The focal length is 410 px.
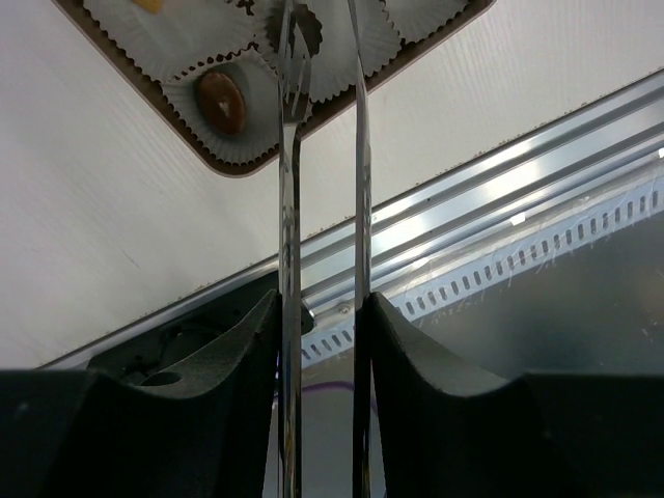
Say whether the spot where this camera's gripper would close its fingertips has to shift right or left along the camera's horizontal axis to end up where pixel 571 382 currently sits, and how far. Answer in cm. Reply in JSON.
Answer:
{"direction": "right", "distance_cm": 2.3}

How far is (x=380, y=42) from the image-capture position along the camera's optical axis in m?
0.230

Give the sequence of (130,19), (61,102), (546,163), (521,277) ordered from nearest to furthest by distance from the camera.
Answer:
(130,19) → (61,102) → (546,163) → (521,277)

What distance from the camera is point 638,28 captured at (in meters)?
0.270

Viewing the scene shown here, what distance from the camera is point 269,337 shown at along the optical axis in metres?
0.105

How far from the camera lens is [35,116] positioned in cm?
24.9

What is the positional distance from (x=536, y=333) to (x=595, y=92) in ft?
0.804

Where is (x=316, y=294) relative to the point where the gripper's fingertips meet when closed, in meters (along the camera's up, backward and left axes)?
(-0.019, -0.209, 0.011)

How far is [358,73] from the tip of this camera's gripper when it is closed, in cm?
14.7

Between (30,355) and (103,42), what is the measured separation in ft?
0.965

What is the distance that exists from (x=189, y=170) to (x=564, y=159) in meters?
0.285

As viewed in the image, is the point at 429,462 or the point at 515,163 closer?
the point at 429,462

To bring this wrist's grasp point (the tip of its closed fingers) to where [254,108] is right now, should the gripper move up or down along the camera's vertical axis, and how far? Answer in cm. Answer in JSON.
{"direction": "up", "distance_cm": 10.6}

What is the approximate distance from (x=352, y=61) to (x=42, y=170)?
21.5cm

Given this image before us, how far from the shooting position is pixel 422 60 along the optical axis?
0.263 m

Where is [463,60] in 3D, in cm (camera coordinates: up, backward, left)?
(12.6, -26.7, -8.6)

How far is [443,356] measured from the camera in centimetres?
8.7

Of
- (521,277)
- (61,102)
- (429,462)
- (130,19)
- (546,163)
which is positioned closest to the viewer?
(429,462)

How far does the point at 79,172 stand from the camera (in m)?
0.272

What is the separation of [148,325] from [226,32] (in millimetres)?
250

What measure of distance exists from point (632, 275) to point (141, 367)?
1.575 feet

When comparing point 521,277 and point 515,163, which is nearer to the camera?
point 515,163

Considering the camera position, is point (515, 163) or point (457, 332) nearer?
point (515, 163)

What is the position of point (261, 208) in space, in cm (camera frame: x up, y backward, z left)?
(3.2, -30.6, 5.3)

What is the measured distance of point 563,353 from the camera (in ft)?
1.486

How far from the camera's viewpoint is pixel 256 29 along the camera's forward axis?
0.218 meters

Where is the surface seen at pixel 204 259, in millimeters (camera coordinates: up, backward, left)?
(-7, -326, 102)
